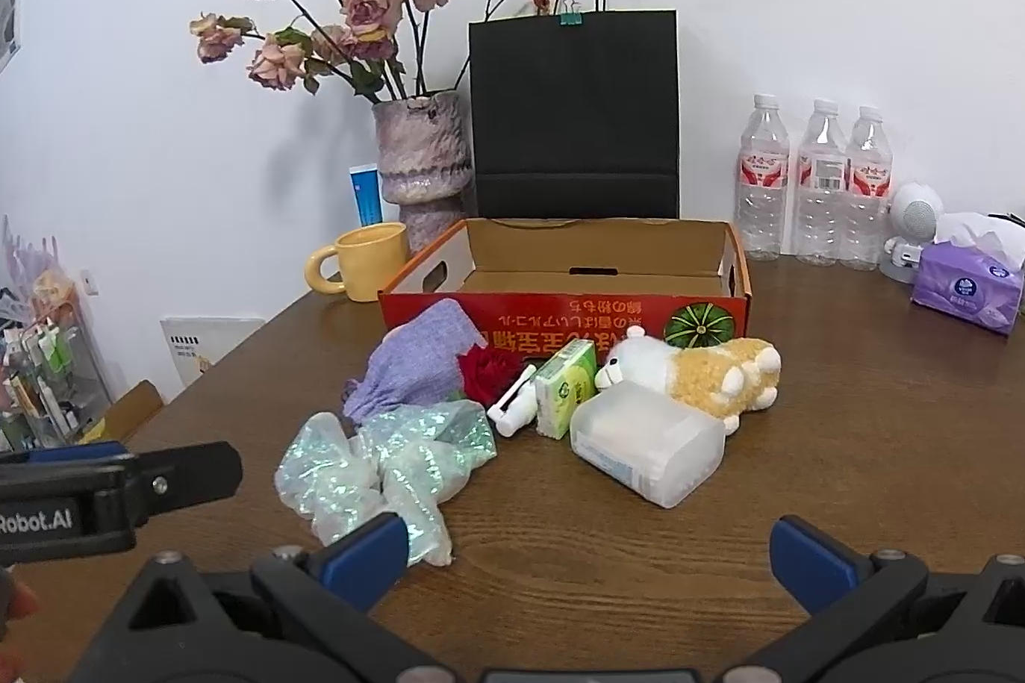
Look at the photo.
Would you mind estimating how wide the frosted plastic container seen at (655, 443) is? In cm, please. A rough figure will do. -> approx. 7 cm
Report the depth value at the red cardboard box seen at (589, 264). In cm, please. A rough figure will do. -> approx. 68 cm
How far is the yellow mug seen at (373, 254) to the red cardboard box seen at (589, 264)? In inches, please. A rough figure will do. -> approx. 11 in
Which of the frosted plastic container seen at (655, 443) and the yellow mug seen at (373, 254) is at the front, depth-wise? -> the frosted plastic container
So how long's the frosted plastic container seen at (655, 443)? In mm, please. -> approx. 99 mm
